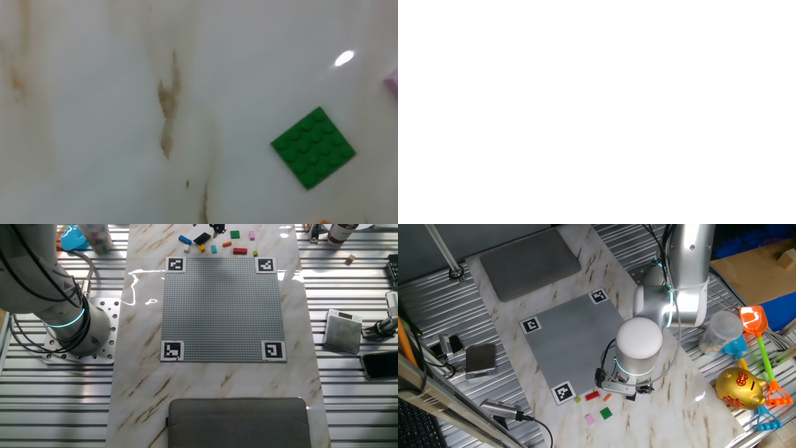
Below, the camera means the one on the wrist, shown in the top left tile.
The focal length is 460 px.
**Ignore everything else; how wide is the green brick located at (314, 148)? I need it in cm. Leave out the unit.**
3.2

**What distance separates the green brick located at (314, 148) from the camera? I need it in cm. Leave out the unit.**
24.6

